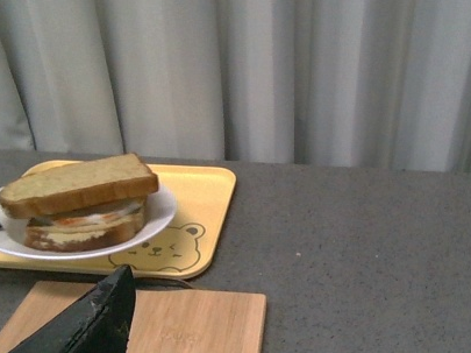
- lateral gap from the gripper to the plate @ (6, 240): Left 27.0 centimetres
- the plate approach depth from the jaw tips: 27.5 centimetres
